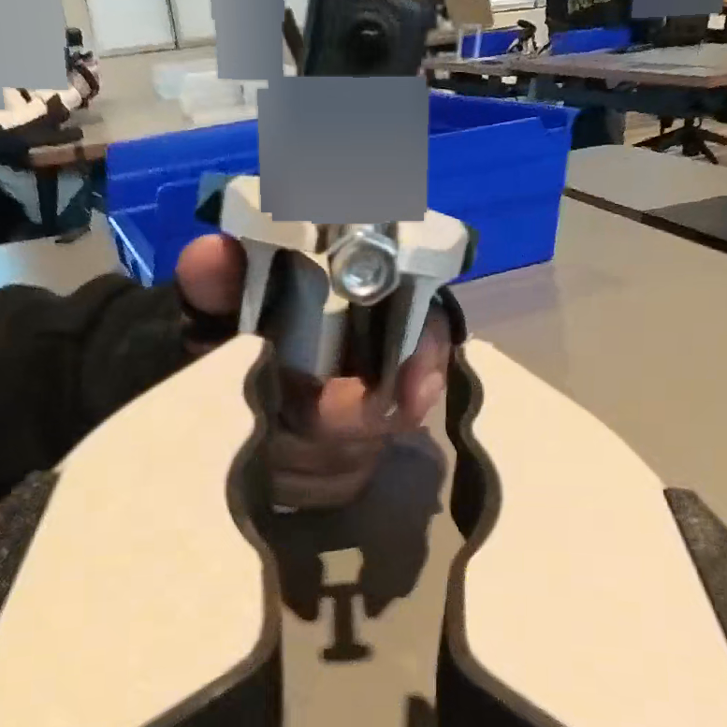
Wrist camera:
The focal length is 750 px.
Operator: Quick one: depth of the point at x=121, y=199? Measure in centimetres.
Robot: That's 59.3 cm.
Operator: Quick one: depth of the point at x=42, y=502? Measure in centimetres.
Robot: That's 8.6 cm.
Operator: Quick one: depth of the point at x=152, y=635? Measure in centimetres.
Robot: That's 7.0 cm.
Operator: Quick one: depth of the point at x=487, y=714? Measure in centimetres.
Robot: That's 6.8 cm.
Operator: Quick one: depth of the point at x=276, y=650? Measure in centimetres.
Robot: That's 7.3 cm.
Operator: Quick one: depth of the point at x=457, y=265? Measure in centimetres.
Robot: That's 19.4 cm.
